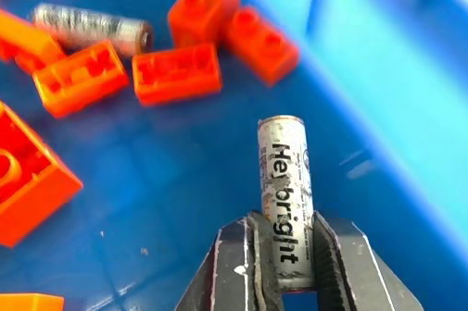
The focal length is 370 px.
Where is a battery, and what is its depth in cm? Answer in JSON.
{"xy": [285, 187], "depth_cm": 9.9}
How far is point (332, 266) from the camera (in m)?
0.072
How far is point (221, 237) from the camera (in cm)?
8.4
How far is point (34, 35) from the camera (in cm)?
14.6
